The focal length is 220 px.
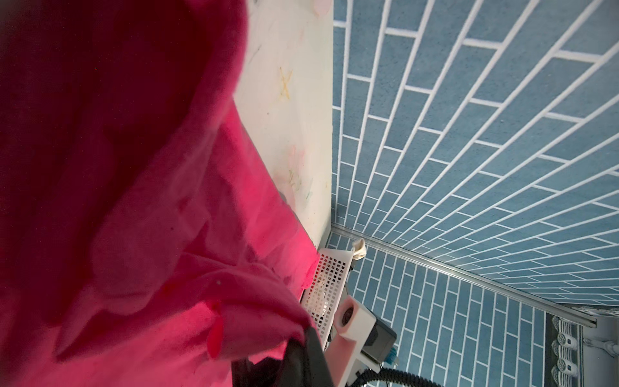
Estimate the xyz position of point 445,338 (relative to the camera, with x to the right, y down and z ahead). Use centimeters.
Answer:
(54.4, 44.8, 81.3)

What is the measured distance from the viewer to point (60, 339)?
7.2 cm

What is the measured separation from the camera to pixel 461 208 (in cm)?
50.0

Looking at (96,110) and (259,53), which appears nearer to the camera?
(96,110)

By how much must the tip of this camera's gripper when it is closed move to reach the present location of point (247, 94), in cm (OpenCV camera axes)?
(-3.2, -11.6, 3.7)

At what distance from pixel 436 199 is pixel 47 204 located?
1.943 ft

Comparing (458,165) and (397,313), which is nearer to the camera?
(458,165)

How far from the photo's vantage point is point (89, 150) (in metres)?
0.067

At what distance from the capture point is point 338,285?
2.051ft

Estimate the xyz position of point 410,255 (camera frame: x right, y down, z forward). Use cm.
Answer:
(45.9, 17.9, 91.2)

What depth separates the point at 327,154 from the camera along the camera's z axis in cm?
40.3

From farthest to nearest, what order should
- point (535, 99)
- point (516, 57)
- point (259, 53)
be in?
point (535, 99)
point (516, 57)
point (259, 53)

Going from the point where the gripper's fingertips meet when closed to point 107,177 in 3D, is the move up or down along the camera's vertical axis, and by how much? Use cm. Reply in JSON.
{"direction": "up", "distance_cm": 6.2}

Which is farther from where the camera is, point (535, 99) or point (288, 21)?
point (535, 99)

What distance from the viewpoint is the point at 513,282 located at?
0.762 m

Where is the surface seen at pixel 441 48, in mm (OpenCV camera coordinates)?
(154, -167, 239)

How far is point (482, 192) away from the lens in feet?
1.382

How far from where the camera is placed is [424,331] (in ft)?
2.721

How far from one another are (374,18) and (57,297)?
1.049 ft

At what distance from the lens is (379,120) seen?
1.175 feet

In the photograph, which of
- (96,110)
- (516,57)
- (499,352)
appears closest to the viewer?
(96,110)

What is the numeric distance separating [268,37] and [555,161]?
1.372ft

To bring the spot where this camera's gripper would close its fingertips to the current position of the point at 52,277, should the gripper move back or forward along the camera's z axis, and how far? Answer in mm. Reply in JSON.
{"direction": "back", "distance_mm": 27}

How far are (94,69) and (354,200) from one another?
66.4 centimetres

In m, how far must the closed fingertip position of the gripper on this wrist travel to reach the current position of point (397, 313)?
0.920

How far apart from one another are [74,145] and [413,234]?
82.8 cm

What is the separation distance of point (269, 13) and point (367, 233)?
35.10 inches
